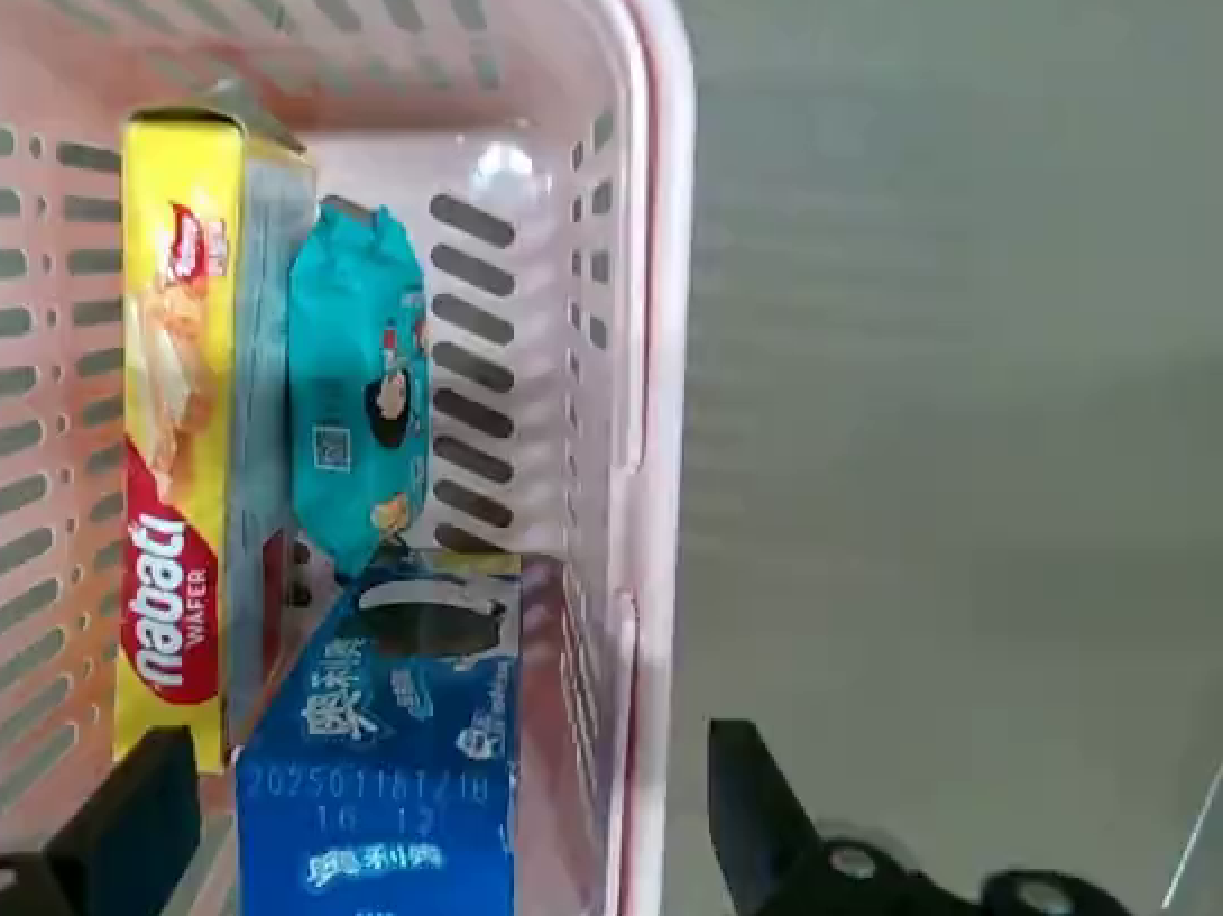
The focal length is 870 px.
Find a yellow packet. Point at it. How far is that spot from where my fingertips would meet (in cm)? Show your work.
Where the fingertips would meet: pixel (460, 728), depth ≈ 15.6 cm
Yellow packet: pixel (180, 488), depth ≈ 24.8 cm
Ahead = object depth − fingertip depth = 24.8 − 15.6 = 9.2 cm
Right of the fingertips ≈ -8.5 cm
Down from the fingertips ≈ -3.6 cm
Total distance = √(ahead² + right² + down²) = √(9.2² + (-8.5)² + (-3.6)²) = 13.0 cm
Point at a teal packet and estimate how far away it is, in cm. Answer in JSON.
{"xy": [360, 409], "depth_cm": 28.8}
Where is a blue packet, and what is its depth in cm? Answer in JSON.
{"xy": [382, 780], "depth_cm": 17.6}
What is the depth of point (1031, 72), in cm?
30.4
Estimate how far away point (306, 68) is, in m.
0.268
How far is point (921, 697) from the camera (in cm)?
35.1
